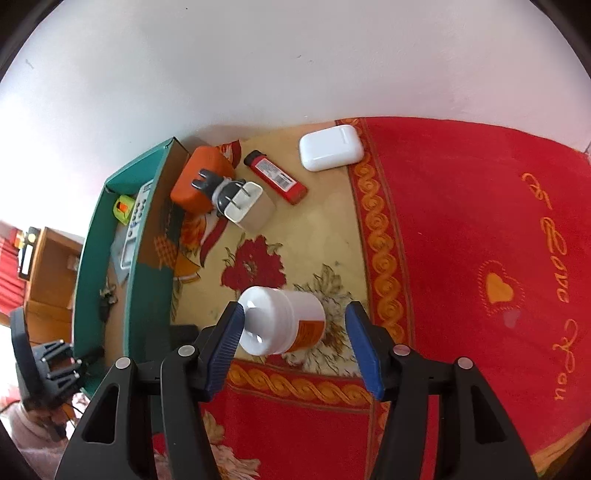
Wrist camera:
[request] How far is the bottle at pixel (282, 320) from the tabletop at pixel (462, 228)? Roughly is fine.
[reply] The bottle at pixel (282, 320) and the tabletop at pixel (462, 228) sit about 148 millimeters from each other.
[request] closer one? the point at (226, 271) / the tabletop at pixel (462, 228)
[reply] In the comparison between the point at (226, 271) and the tabletop at pixel (462, 228), the closer to the camera is the tabletop at pixel (462, 228).
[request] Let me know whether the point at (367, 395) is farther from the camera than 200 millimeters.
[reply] no
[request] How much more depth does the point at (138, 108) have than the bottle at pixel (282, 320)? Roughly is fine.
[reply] Taking the bottle at pixel (282, 320) as the reference, the point at (138, 108) is farther away by 72 millimeters.
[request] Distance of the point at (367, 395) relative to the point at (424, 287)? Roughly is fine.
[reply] A string stretched from the point at (424, 287) to the point at (367, 395) would measure 86 millimeters.
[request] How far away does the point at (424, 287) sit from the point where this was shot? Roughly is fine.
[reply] The camera is separated from the point at (424, 287) by 140 millimeters.
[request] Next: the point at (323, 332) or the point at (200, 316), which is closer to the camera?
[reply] Comparing the point at (323, 332) and the point at (200, 316), the smaller distance from the camera belongs to the point at (323, 332).
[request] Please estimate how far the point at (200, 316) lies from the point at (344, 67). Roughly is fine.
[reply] Going straight from the point at (200, 316) to the point at (344, 67) covers 258 millimeters.
